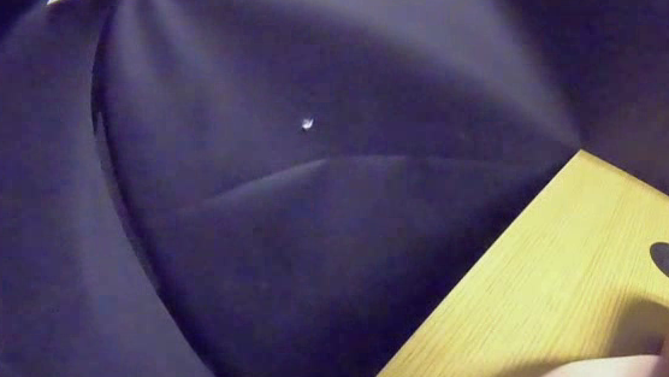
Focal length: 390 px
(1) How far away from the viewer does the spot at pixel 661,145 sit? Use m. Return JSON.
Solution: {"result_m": 0.287}
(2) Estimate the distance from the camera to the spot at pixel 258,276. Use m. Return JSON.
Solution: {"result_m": 0.407}
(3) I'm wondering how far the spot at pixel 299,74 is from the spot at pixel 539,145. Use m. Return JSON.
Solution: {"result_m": 0.264}
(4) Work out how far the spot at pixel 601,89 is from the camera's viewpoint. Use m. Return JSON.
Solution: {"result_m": 0.310}
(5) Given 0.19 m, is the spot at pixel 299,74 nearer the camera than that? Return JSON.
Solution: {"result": false}
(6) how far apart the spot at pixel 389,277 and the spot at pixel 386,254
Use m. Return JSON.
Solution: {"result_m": 0.028}
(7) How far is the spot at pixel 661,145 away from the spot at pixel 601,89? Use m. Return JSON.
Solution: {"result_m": 0.091}
